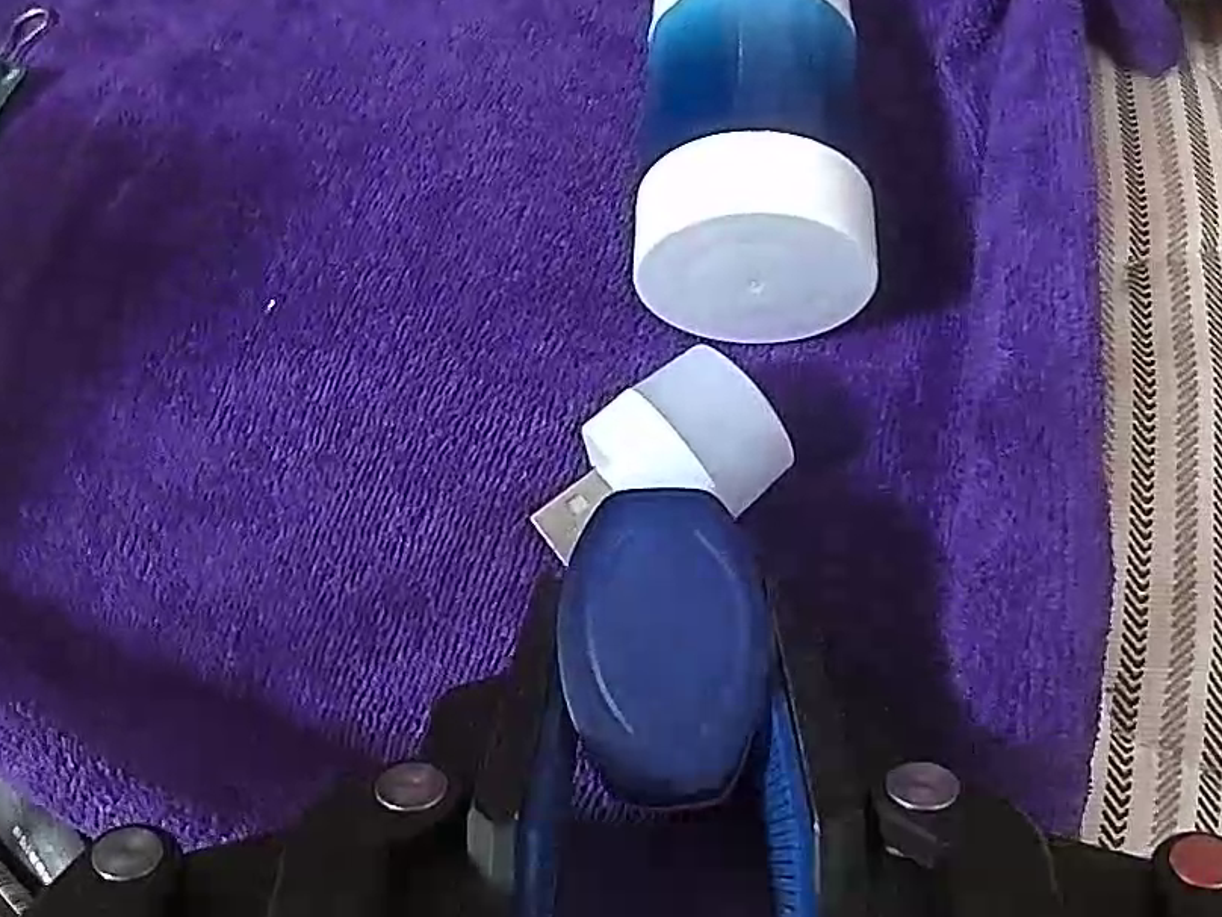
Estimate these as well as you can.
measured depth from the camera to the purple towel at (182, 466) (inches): 6
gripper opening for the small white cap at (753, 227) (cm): 3
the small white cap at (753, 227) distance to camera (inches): 5
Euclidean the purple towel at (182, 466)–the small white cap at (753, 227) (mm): 107
